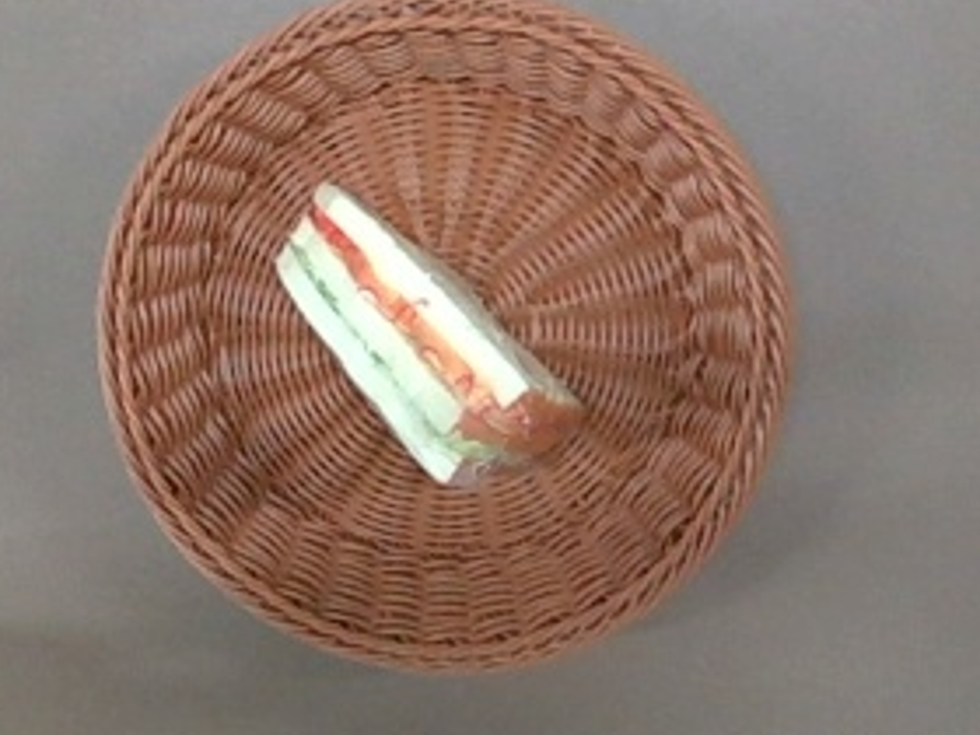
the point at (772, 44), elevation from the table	0.0 cm
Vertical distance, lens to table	61.9 cm
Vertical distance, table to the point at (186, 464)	3.8 cm
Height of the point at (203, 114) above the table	5.7 cm
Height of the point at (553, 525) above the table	1.6 cm
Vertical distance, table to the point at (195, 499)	4.3 cm
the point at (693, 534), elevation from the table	5.2 cm
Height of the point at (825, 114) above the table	0.0 cm
